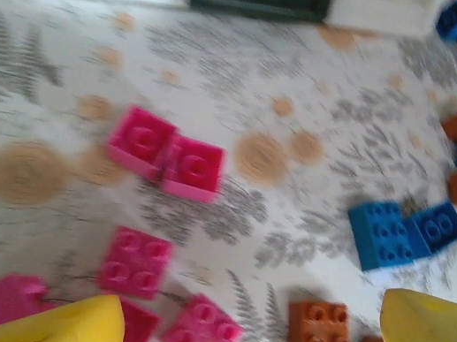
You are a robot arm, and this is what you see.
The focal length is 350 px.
Query: Could you tell me the width of the blue lego brick at pixel <380, 233>, in millimeters? Number only.
Result: 36
Query: Find which of the blue lego brick at pixel <380, 233> and the pink brick at pixel <203, 335> lies farther from the camera.
Result: blue lego brick
